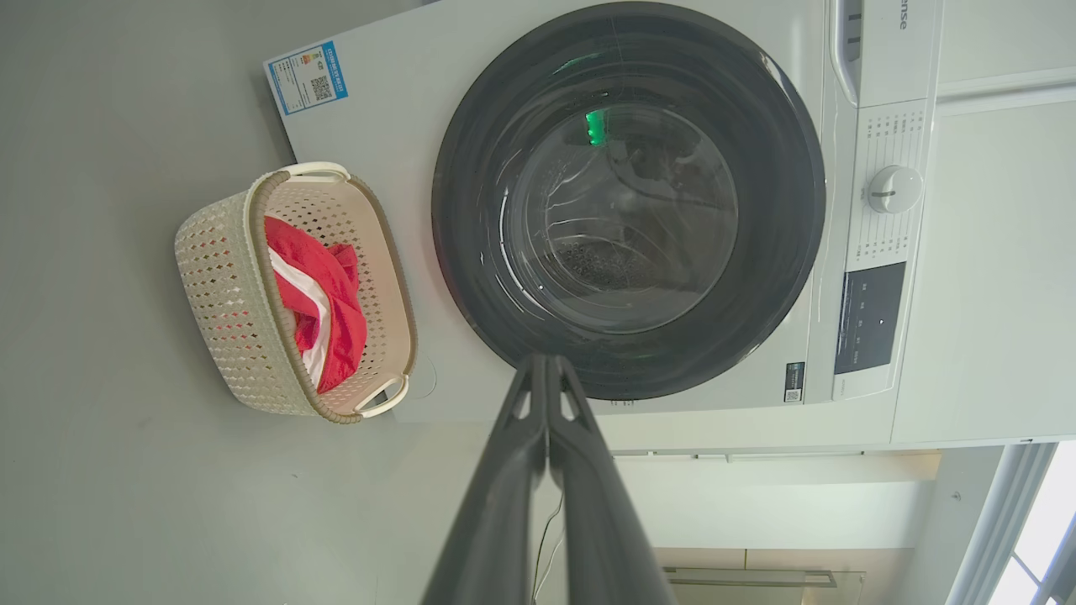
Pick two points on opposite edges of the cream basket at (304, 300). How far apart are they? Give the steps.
Physical span ≈ 22.6 cm
Edge pixels: (203, 336), (397, 268)
Span in the image = √((397 - 203)² + (336 - 268)²) = 206 px
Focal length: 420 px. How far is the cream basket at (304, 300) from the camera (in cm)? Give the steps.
Distance = focal length · physical span / span in the image = 420 · 22.6 / 206 = 46.1 cm
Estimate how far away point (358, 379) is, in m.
0.52
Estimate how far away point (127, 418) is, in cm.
35.0
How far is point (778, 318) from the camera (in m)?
0.47
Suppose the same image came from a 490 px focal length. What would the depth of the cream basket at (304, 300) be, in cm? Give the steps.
Distance = focal length · physical span / span in the image = 490 · 22.6 / 206 = 53.8 cm
